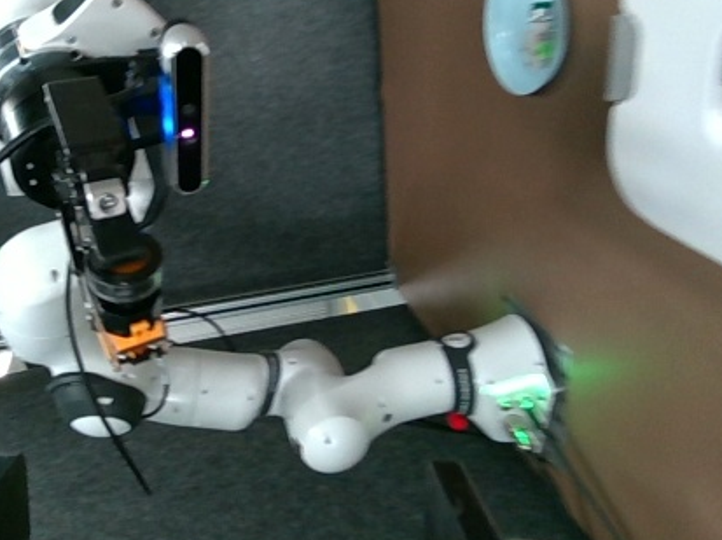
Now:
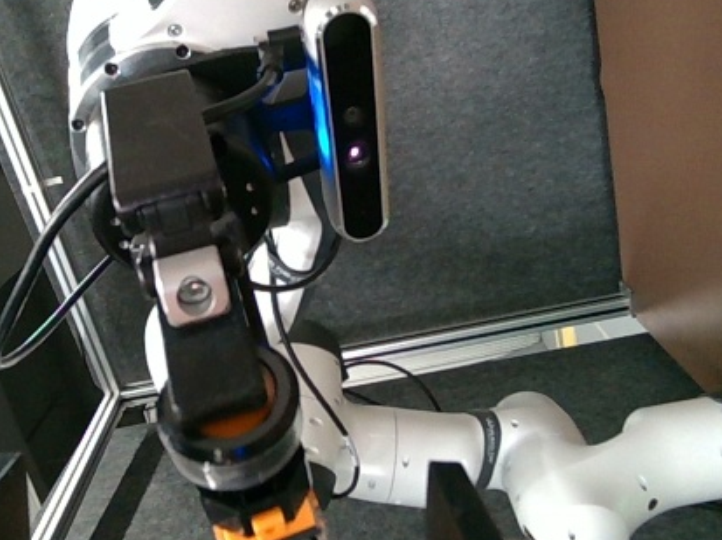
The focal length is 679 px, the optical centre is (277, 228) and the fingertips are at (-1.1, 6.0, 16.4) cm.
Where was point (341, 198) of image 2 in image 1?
[177, 162]
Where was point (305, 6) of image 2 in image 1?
[162, 36]
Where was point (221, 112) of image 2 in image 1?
[108, 101]
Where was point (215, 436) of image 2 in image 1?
[120, 273]
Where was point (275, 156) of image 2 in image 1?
[128, 132]
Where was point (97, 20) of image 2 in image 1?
[2, 21]
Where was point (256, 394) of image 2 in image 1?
[141, 252]
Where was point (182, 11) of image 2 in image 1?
[78, 28]
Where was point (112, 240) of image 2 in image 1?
[24, 176]
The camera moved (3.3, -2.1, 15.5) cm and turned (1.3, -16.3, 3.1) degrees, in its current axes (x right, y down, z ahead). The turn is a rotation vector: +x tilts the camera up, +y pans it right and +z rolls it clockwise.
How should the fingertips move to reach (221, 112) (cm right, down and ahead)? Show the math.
Same point in image 1: (108, 101)
Lens distortion: small
With the camera's turn undone = (108, 101) rotated by (-1.3, 16.3, -3.1) degrees = (299, 124)
Shift in x = 299 - 221 = 78 px
Pixels from centre = 299 - 277 = 22 px
Depth = (focal length × move right - pixels from centre × move ahead) / shift = (679 × 3.3 - 22 × 15.5) / 78 = (2240.7 - 341) / 78 = 1899.7 / 78 = 24.4 cm
Right of the camera = (x - centre x) × depth / focal length = (221 - 277) × 24.4 / 679 = -2.0 cm
Down from the camera = (y - centre y) × depth / focal length = (112 - 228) × 24.4 / 679 = -4.2 cm
Offset = (right, down, depth) - fingertips = (-2.0, -4.2, 24.4) - (-1.1, 6.0, 16.4) = (-0.9, -10.2, 8.0) cm
Would closing now pinch that exact spot? no
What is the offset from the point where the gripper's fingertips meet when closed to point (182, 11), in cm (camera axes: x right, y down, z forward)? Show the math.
Same point in image 1: (78, 28)
Lens distortion: small
With the camera's turn undone = (78, 28) rotated by (-1.3, 16.3, -3.1) degrees = (268, 58)
Shift in x = 268 - 182 = 86 px
Pixels from centre = 268 - 277 = -9 px
Depth = (focal length × move right - pixels from centre × move ahead) / shift = (679 × 3.3 - (-9) × 15.5) / 86 = (2240.7 - (-139.5)) / 86 = 2380.2 / 86 = 27.7 cm
Right of the camera = (x - centre x) × depth / focal length = (182 - 277) × 27.7 / 679 = -3.9 cm
Down from the camera = (y - centre y) × depth / focal length = (11 - 228) × 27.7 / 679 = -8.9 cm
Offset = (right, down, depth) - fingertips = (-3.9, -8.9, 27.7) - (-1.1, 6.0, 16.4) = (-2.8, -14.9, 11.3) cm
Would closing now pinch that exact spot? no
